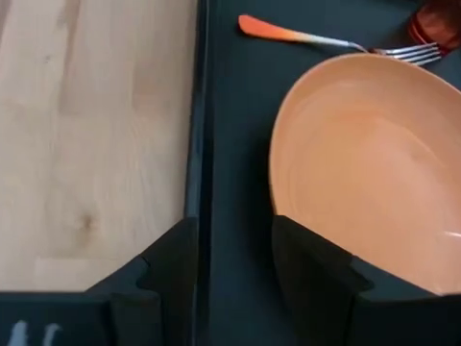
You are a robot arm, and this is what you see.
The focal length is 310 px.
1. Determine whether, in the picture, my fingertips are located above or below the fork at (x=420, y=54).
Below.
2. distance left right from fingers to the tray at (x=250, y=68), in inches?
Right: 1.1 inches.
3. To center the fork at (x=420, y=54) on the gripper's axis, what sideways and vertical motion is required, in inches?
Right: 8.7 inches, then up: 2.4 inches.
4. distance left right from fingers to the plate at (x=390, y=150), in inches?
Right: 6.0 inches.
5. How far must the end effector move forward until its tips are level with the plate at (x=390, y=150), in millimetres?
166 millimetres.
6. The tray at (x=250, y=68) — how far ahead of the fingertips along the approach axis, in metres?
0.187 metres.
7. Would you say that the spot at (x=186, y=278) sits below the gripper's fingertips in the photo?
Yes.
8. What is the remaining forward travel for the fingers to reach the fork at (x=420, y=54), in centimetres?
26.4 centimetres.
